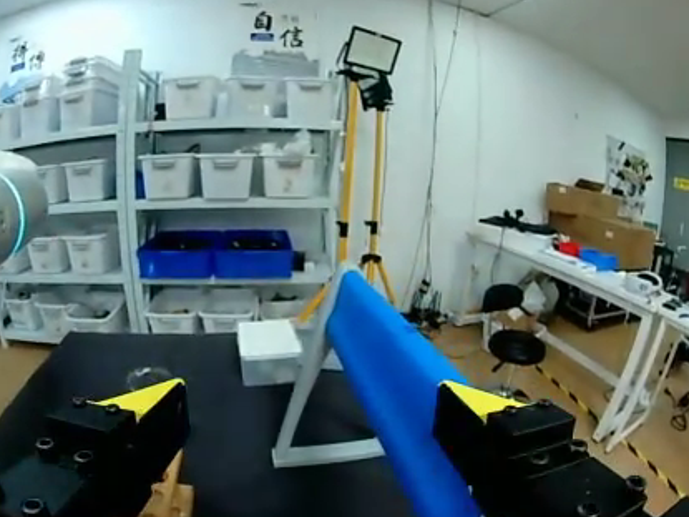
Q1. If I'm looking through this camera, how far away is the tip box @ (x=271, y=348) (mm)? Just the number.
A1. 573

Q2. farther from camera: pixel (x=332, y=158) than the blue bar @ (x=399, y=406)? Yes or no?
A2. Yes.

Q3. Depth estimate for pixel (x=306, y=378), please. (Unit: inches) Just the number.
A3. 14.4

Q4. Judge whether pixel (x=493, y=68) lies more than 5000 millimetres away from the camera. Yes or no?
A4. No.

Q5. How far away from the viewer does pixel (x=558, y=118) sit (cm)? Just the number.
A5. 279.4

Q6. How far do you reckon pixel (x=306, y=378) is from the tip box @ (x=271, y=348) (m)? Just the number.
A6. 0.223

